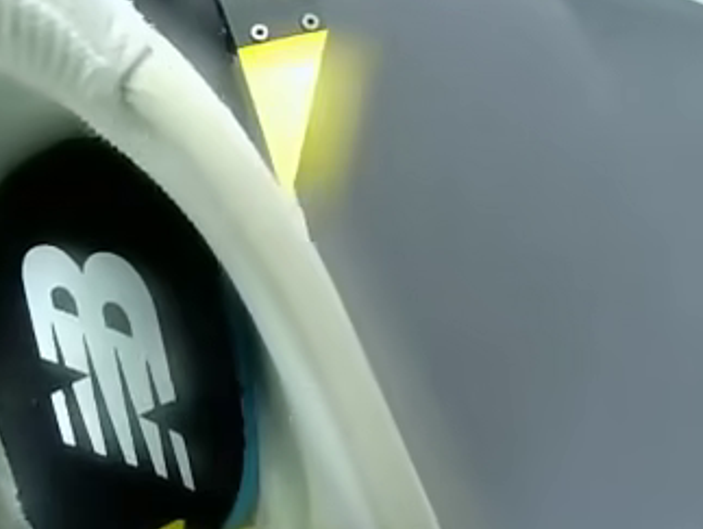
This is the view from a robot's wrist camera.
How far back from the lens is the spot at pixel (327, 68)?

Around 4 inches.

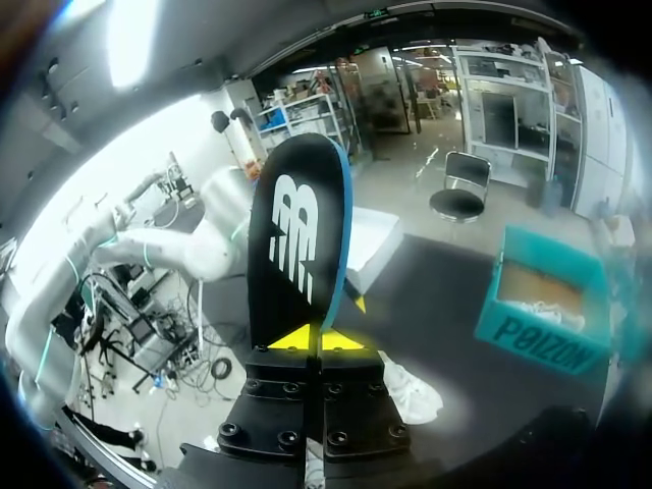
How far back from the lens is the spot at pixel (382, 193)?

Around 103 inches.

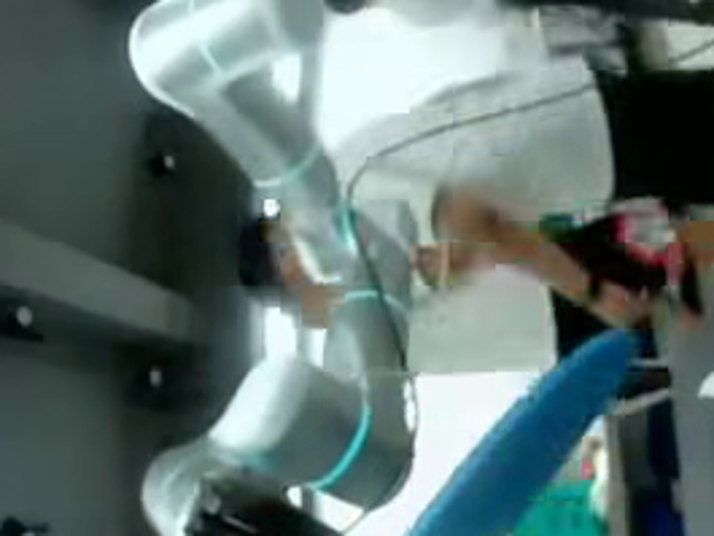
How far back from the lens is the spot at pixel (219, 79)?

Around 21 inches.

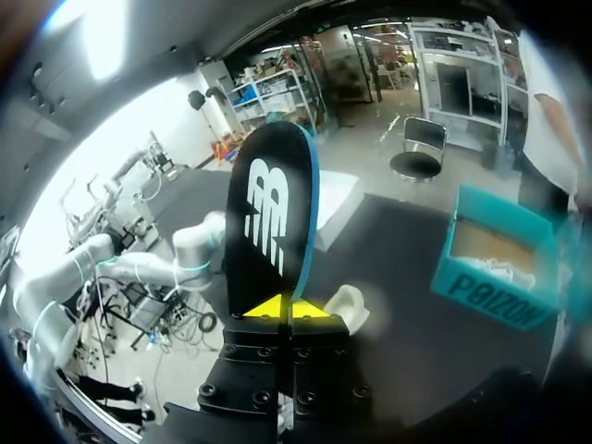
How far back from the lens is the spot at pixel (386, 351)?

Around 14 inches.

